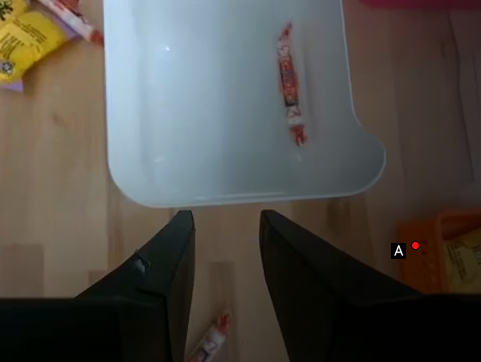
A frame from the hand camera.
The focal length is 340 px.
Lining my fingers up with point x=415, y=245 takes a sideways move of 130 mm to the right.
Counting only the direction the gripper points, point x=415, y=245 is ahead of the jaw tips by 97 mm.
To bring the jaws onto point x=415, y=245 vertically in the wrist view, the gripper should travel 69 mm down.
